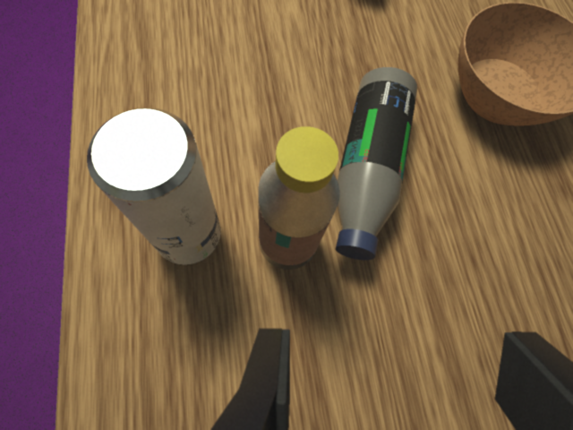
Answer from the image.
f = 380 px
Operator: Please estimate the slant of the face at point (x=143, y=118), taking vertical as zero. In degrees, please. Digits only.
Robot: 90
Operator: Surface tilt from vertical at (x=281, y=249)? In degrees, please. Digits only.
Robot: 0
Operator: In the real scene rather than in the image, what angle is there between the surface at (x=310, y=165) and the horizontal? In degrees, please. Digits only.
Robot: 0
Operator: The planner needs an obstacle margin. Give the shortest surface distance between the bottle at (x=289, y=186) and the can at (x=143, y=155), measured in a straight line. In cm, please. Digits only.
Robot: 3.1
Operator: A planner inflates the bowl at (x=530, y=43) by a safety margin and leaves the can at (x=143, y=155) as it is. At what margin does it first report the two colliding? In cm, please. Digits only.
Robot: 24.2
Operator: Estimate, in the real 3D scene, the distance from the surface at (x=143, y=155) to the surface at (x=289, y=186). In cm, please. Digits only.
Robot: 7.2
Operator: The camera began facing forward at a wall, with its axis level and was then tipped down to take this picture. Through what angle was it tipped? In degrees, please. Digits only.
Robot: 69
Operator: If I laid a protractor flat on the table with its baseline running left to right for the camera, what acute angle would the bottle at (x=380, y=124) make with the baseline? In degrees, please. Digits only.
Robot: 75
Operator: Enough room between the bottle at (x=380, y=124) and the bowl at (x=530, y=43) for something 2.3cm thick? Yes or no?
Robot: Yes
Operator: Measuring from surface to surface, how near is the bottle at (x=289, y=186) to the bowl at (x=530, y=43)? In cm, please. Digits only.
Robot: 17.7
